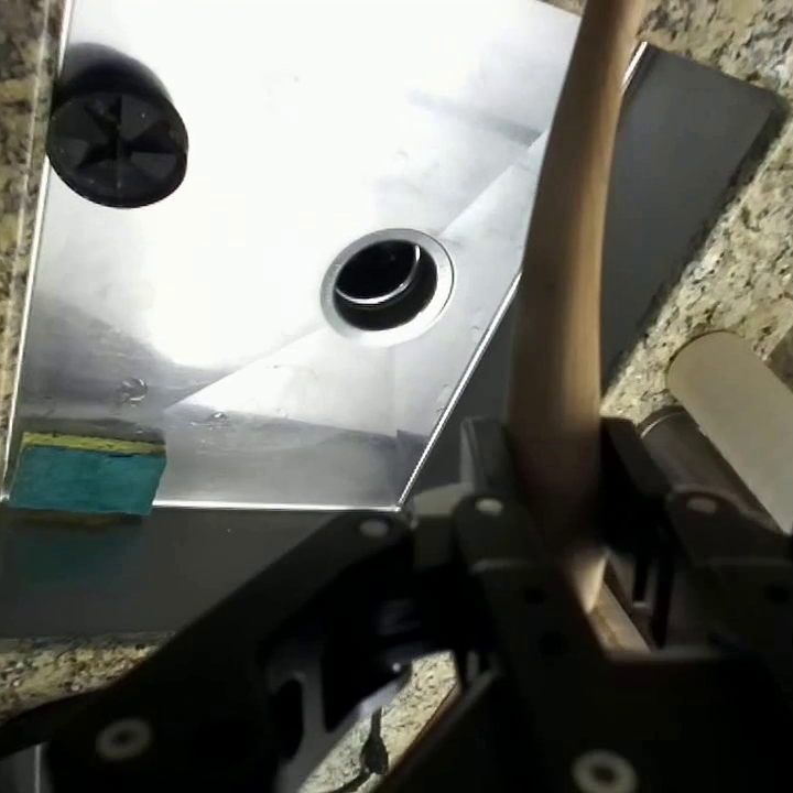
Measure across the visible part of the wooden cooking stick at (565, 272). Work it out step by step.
Real size ≈ 1.7 cm
Edges: (523, 268), (601, 276)
Size in the image = √((601 − 523)² + (276 − 268)²) = 78 px
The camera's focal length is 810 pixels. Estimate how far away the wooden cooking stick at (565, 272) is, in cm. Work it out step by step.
Depth = focal length × real size ÷ size in the image = 810 × 1.7 ÷ 78 = 17.7 cm
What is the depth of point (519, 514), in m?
0.126
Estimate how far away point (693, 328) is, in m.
0.576
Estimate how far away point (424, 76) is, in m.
0.556
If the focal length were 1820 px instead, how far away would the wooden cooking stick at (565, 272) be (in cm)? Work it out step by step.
Depth = focal length × real size ÷ size in the image = 1820 × 1.7 ÷ 78 = 39.7 cm
